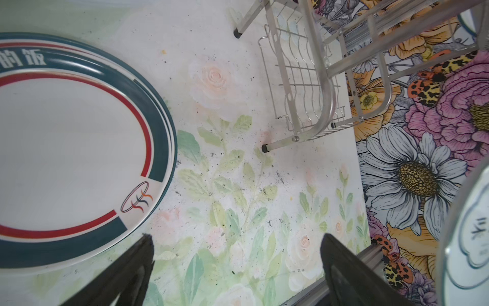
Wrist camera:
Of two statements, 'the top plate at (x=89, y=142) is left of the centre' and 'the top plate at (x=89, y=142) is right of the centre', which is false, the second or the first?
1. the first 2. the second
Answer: 2
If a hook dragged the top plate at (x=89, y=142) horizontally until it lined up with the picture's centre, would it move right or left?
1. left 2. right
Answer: 2
